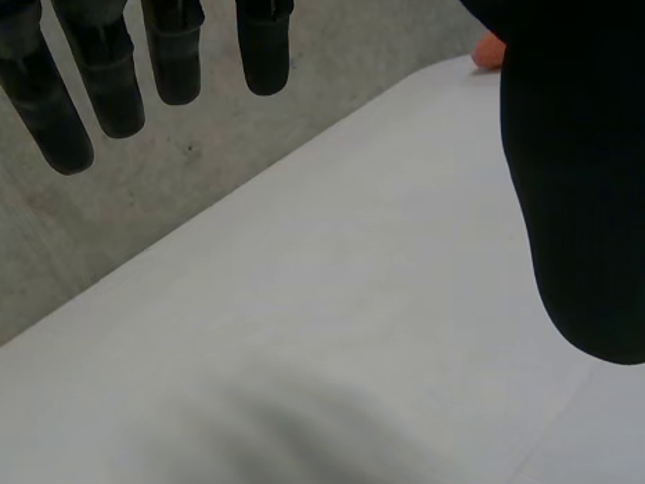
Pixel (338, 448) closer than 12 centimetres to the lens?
no
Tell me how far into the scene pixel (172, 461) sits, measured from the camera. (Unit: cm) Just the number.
26
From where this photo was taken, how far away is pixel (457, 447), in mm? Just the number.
206
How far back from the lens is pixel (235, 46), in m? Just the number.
0.71
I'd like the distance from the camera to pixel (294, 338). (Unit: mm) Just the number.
321
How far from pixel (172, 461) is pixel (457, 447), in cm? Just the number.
14
